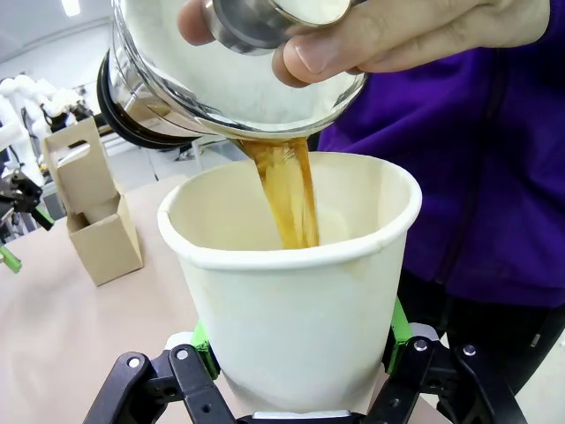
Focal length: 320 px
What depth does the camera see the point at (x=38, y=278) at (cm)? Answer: 45.1
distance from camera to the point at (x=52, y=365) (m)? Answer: 0.280
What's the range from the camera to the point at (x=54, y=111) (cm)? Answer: 158.7
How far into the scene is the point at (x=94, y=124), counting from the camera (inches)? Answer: 16.4
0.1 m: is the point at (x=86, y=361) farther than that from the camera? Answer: yes
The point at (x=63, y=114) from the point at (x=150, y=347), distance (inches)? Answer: 78.1
